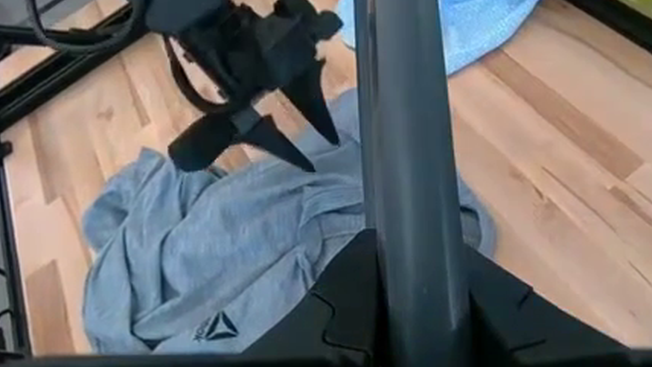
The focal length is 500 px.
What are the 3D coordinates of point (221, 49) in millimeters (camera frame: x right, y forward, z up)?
(-79, 379, 103)

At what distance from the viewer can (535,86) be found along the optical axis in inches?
19.87

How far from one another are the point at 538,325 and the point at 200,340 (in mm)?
479

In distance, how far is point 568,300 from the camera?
0.399m

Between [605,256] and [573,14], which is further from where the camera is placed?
[573,14]

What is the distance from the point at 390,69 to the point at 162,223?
1.715 feet

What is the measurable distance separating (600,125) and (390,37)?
45.6cm

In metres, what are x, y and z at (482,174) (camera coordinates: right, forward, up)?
(0.155, 0.480, 0.009)

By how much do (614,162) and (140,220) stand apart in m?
0.500

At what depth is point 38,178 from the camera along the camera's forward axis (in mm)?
719

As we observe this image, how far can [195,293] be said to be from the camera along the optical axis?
51.2cm

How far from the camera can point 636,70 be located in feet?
1.544

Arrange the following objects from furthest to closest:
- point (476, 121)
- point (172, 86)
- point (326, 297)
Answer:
point (172, 86), point (476, 121), point (326, 297)

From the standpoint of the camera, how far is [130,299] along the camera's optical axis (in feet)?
1.760

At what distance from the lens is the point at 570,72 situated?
49.7 cm

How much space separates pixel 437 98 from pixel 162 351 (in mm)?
495

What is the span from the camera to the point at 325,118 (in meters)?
0.448

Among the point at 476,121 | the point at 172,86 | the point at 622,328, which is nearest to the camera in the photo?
the point at 622,328

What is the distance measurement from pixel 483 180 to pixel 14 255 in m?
0.593

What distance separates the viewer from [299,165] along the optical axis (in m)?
0.445

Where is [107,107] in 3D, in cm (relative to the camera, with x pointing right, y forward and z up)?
(-32.2, 74.5, 11.3)

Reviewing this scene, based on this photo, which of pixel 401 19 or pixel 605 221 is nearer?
pixel 401 19

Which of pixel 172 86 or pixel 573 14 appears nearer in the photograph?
pixel 573 14
